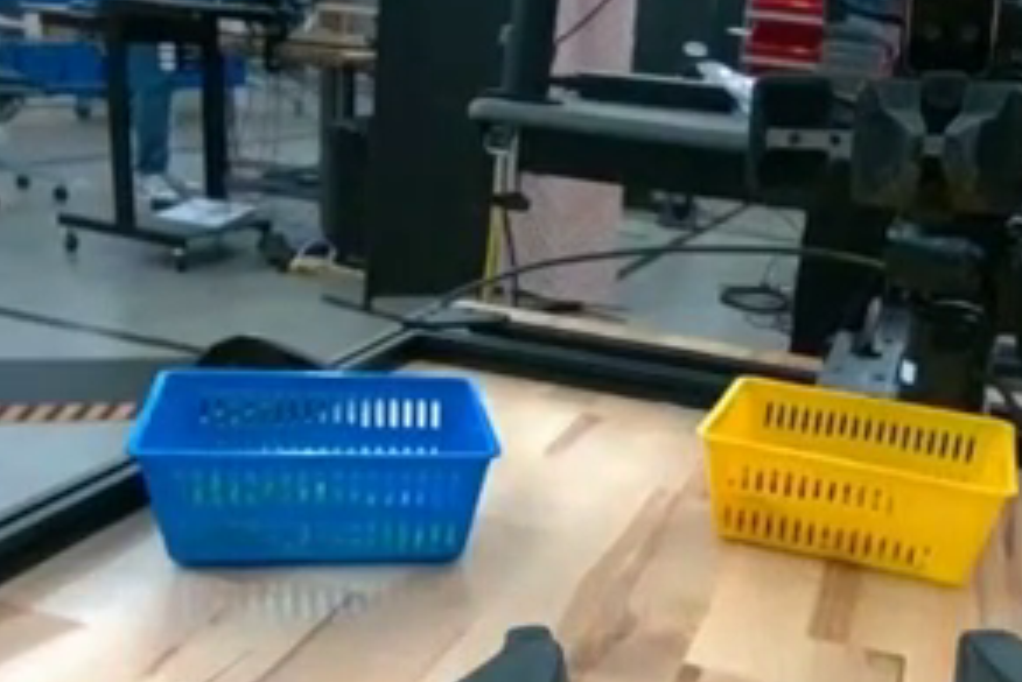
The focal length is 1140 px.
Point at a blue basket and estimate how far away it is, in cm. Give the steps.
Location: (309, 466)
Opposite edges: (141, 468), (484, 468)
Size in pixels = 484 − 141 = 343 px
Actual size ≈ 13.8 cm
Depth = focal length × actual size / size in pixels = 1140 × 13.8 / 343 = 45.9 cm
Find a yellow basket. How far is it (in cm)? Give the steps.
Location: (859, 480)
Opposite edges: (707, 455), (1003, 506)
Size in pixels = √((1003 − 707)² + (506 − 455)²) = 300 px
Actual size ≈ 14.0 cm
Depth = focal length × actual size / size in pixels = 1140 × 14.0 / 300 = 53.2 cm
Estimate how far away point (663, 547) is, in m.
0.555
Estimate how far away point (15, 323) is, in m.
3.460
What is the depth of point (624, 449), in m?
0.676
